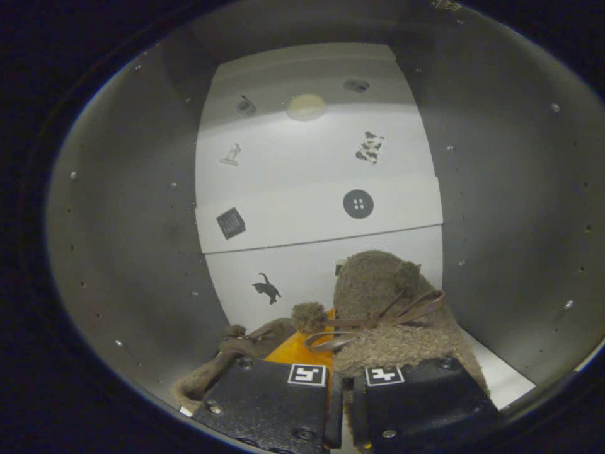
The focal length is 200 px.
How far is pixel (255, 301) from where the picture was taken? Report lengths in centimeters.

25.7 cm

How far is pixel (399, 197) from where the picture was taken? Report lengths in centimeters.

22.5 cm

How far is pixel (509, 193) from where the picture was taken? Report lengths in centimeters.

10.8 cm

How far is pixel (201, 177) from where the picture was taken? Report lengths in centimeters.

25.1 cm

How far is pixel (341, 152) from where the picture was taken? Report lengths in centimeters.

23.1 cm

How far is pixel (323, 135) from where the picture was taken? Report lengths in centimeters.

23.3 cm

